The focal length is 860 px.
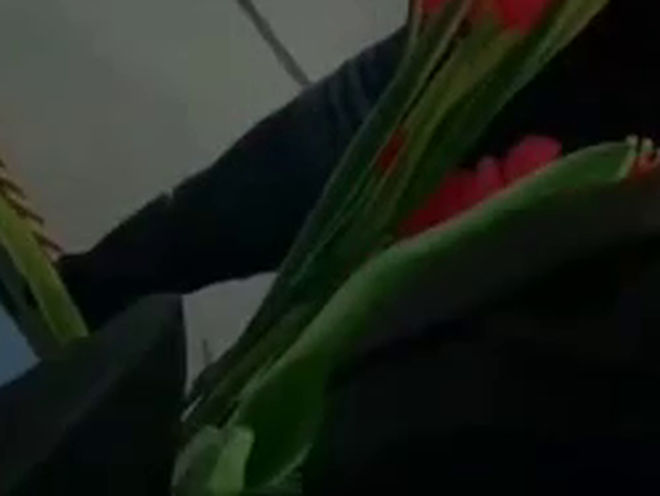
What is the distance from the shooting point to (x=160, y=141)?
1815 mm

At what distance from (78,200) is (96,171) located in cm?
9.3

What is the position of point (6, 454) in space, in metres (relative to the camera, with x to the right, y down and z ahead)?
(-0.024, 0.015, 0.065)

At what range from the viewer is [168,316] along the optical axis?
0.317 ft

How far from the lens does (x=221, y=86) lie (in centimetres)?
208.2

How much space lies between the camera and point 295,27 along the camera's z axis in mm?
2498

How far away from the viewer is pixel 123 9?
199.1 cm

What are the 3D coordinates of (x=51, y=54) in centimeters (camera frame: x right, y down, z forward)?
(-57.3, -39.9, 173.7)

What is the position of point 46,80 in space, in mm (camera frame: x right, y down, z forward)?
(-567, -335, 1692)

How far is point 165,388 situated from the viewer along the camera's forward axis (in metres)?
0.094

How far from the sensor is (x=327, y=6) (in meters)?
2.718

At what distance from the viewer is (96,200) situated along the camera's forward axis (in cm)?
160.0

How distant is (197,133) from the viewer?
6.267 ft
